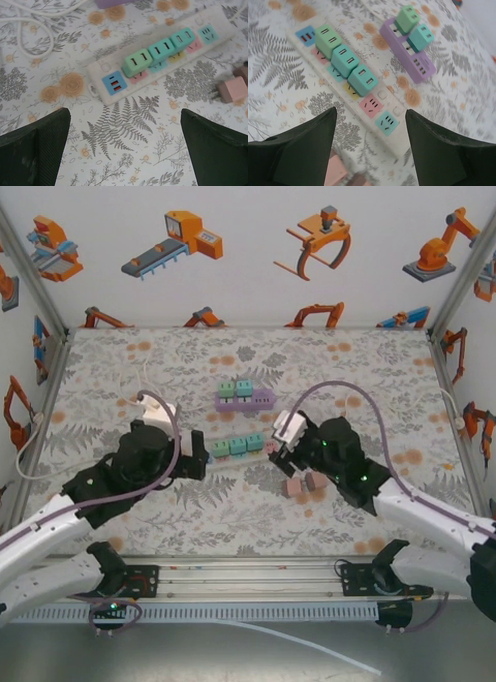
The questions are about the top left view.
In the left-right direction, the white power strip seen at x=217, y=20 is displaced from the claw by 7.3 inches right.
